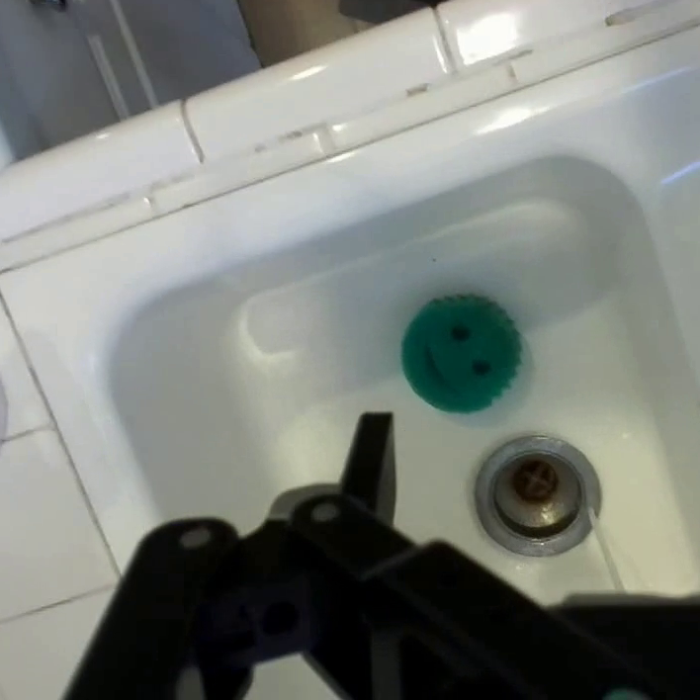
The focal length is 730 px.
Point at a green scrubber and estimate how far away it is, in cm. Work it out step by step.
Location: (464, 345)
Edges: (418, 394), (503, 310)
Apparent span = √((503 − 418)² + (394 − 310)²) = 120 px
Real span ≈ 9.9 cm
Distance = focal length × real span ÷ apparent span = 730 × 9.9 ÷ 120 = 60.2 cm
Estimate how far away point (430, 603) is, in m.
0.087
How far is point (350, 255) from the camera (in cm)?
61.2
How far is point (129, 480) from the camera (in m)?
0.452
